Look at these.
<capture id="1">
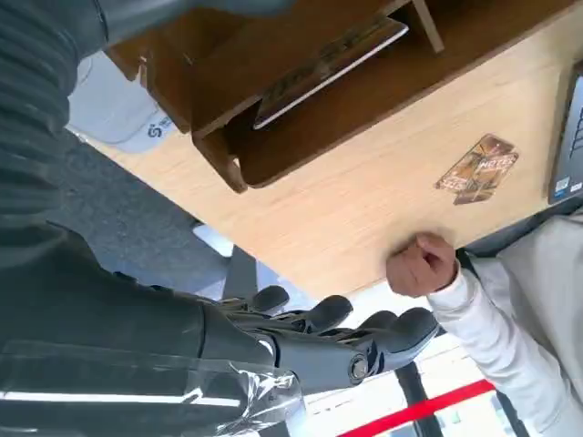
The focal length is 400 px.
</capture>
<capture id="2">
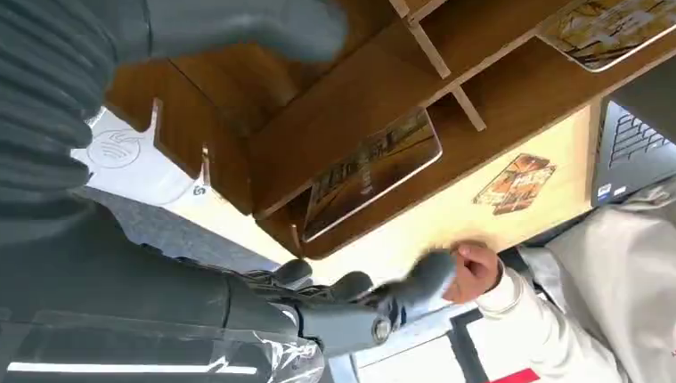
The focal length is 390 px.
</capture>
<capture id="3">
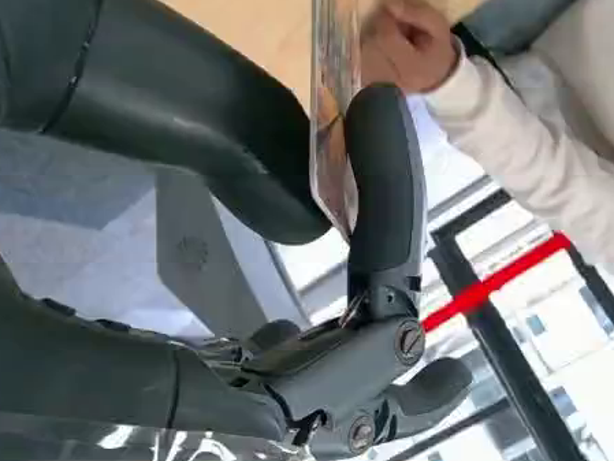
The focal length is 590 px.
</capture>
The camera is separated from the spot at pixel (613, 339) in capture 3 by 298.8 cm.
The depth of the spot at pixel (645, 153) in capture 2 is 44.0 cm.
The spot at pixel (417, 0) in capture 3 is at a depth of 54.4 cm.
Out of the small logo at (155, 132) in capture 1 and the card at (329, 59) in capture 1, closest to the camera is the card.
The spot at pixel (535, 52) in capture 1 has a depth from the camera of 31.6 cm.
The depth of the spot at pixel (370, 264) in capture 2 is 52.7 cm.
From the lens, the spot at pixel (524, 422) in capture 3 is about 310.2 cm away.
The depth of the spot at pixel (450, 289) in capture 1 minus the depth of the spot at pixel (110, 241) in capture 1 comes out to -104.6 cm.
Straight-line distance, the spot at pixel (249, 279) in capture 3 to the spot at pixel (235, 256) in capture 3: 6.4 cm.
